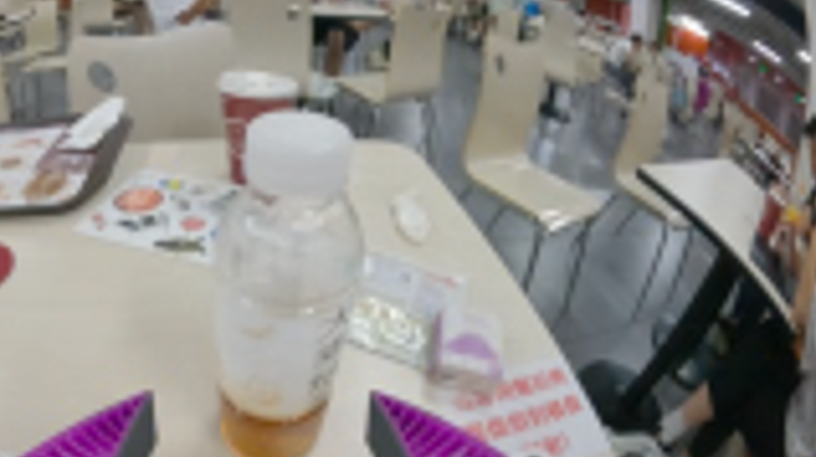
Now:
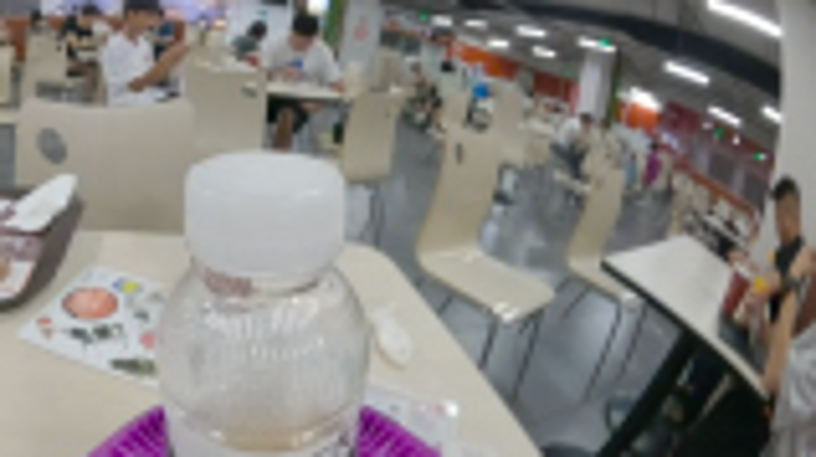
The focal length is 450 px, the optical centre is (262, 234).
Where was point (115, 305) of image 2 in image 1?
[160, 199]
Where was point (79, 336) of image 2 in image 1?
[127, 225]
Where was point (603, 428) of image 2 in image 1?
[649, 349]
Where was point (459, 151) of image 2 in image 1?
[499, 63]
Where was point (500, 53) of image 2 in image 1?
out of view
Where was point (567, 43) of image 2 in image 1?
out of view
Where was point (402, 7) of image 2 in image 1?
out of view
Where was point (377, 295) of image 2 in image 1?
[401, 184]
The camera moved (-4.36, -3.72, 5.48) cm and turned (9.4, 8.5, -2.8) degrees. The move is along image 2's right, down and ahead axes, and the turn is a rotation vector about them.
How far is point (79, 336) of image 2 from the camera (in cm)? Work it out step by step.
In image 1: (127, 225)
Lens distortion: too large to triangulate
Estimated depth ≈ 38.5 cm
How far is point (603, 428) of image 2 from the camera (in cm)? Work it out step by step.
In image 1: (649, 349)
Lens distortion: too large to triangulate
Estimated depth ≈ 130.6 cm
